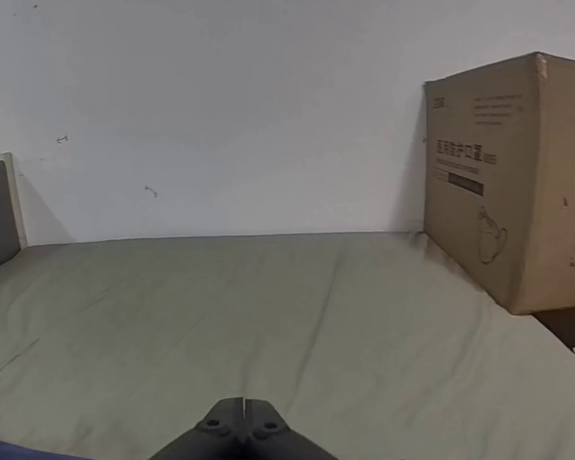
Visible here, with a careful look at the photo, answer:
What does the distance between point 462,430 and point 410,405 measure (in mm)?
77

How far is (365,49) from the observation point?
42.18 inches

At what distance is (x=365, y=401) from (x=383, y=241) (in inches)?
28.51

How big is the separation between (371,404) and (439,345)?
0.617ft

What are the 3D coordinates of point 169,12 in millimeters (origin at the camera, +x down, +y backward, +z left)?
(-727, -1029, 367)

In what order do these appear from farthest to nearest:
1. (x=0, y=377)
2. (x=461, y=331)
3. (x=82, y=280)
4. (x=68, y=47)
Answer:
(x=68, y=47)
(x=82, y=280)
(x=461, y=331)
(x=0, y=377)

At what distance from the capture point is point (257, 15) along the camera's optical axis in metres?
1.041

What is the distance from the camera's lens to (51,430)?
34.8 cm

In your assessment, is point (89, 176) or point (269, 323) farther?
point (89, 176)

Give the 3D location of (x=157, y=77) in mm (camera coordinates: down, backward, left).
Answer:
(-510, -1088, 417)

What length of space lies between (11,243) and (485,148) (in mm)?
1546

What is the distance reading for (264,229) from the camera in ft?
4.030

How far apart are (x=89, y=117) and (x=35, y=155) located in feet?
0.919

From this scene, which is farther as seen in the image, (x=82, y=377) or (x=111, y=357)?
(x=111, y=357)

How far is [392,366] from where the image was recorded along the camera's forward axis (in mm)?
504

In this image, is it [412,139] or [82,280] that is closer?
[82,280]

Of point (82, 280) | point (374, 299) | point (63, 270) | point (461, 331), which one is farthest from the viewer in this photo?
point (63, 270)

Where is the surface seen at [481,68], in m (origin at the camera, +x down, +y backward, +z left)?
(-0.372, -0.725, -0.456)

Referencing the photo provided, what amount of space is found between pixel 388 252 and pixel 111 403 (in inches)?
31.45

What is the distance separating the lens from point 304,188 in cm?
119.2

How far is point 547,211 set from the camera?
0.582m

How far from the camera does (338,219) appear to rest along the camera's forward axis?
4.007ft

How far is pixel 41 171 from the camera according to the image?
1.154 meters
